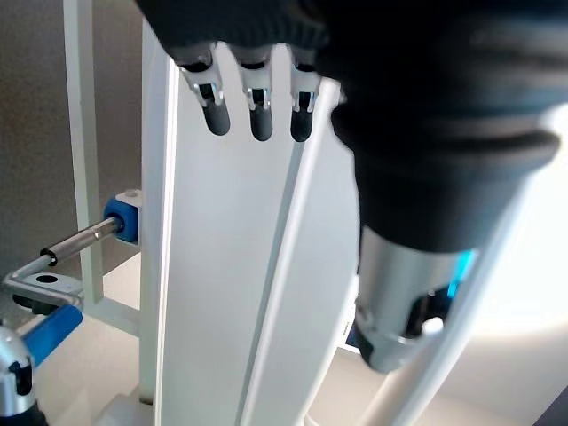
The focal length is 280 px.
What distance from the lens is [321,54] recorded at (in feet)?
0.201

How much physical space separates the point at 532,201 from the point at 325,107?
0.153 m

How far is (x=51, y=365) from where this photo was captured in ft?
1.960

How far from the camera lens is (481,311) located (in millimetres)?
195

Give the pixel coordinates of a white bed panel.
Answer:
(230, 265)

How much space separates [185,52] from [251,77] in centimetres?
6.4

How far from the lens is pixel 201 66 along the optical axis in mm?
118

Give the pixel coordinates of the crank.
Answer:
[76, 245]

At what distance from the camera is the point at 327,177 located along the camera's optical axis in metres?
0.231

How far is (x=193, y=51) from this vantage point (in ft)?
0.319

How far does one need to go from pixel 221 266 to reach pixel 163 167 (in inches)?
4.77

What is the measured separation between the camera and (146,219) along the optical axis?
33.6 cm

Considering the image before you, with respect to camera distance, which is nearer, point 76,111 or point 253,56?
point 253,56

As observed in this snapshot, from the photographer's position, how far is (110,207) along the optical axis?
38.5 centimetres

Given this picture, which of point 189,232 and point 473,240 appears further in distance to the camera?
point 189,232

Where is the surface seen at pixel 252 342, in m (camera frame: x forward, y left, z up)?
(0.311, 0.042, -0.127)

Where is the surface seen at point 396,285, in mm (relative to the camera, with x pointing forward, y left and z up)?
(76, -29, -15)

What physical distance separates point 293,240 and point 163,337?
0.244 m

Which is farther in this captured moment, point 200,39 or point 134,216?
point 134,216
